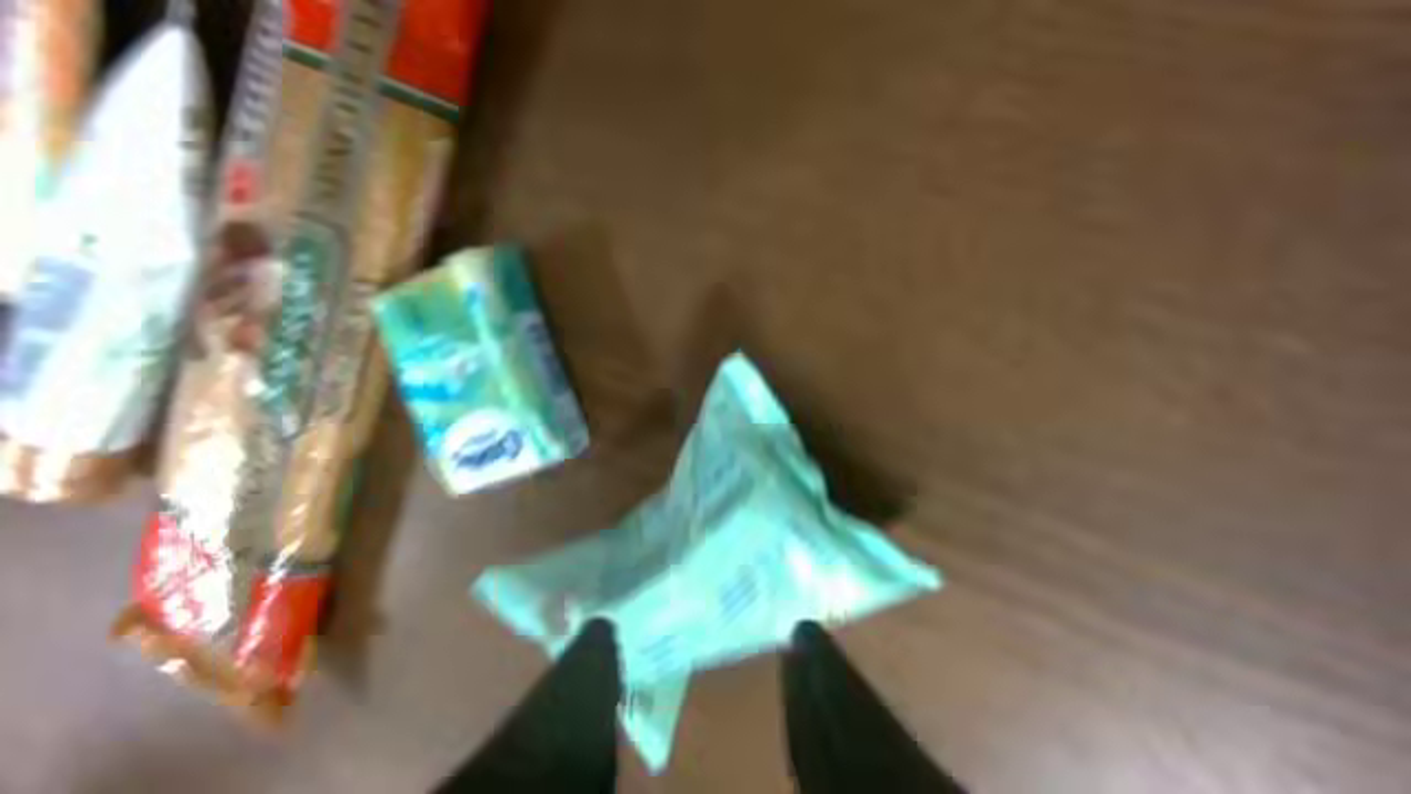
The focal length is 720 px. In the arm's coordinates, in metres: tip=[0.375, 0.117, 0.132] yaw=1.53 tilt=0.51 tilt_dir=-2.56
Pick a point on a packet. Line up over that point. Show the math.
Packet: pixel (717, 541)
Where the gripper would land: (820, 516)
Gap right in the image ≈ -0.026 m
Gap up in the image ≈ -0.006 m
Image right, in the arm's axes = (cos(yaw), sin(yaw)) = (cos(1.53), sin(1.53)) = (0.041, 0.999)
Image up, in the arm's axes = (-sin(yaw), cos(yaw)) = (-0.999, 0.041)
Move = gap right · image right + gap up · image up = -0.026 · (0.041, 0.999) + (-0.006) · (-0.999, 0.041) = (0.005, -0.026) m
Target = tip + move = (0.375, 0.117) + (0.005, -0.026) = (0.380, 0.091) m
Distance to move = √(0.005² + (-0.026)²) = 0.026 m
Lined up before the move (within 0.02 m)? 0.026 ≥ 0.02, so no
